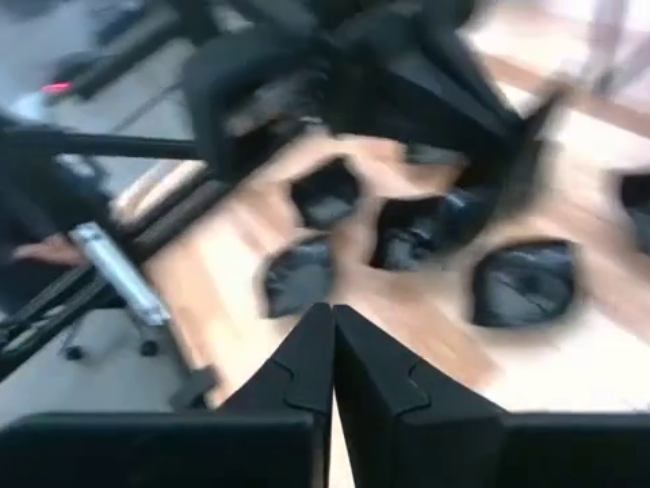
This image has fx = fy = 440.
distance from camera to point (x=328, y=58) - 18 centimeters
point (x=104, y=263)/point (x=465, y=195) farther from lens - point (x=104, y=263)
depth of point (x=471, y=111) - 17 centimeters
point (x=282, y=178) z distance from camera - 61 centimeters
